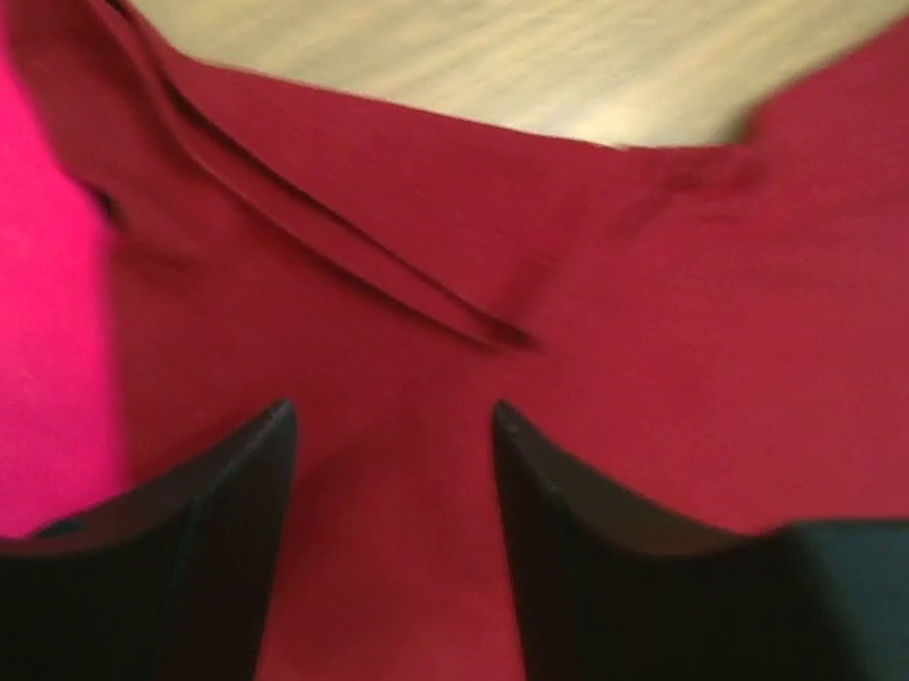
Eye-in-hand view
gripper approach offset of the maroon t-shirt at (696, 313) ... 0.069 metres
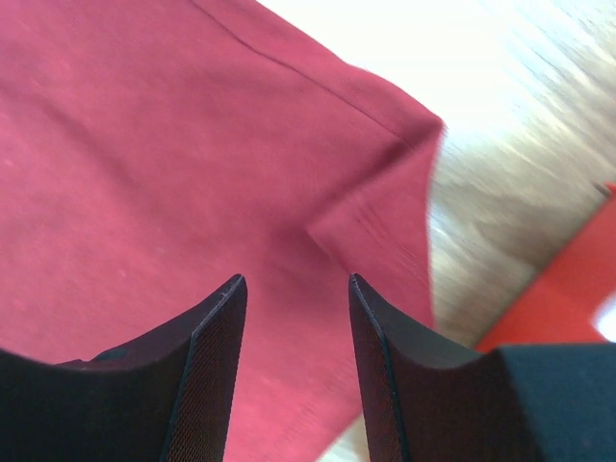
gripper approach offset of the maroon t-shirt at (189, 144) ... 0.047 metres
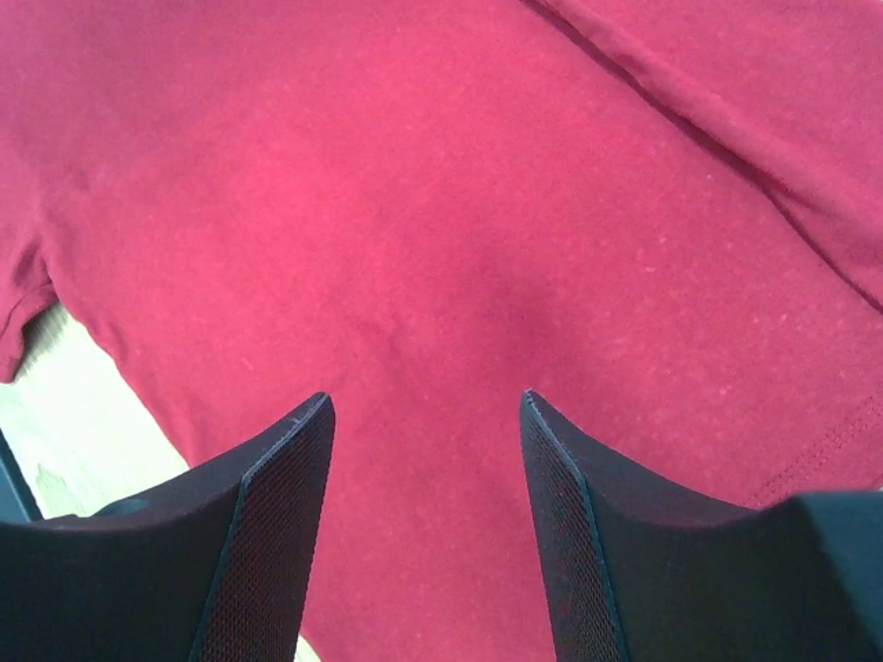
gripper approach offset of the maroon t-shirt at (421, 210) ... 0.149 metres
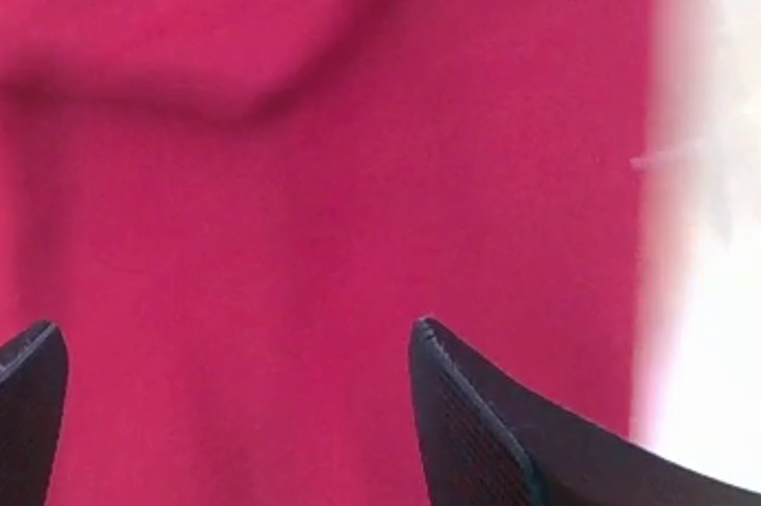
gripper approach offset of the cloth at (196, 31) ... 0.108 metres
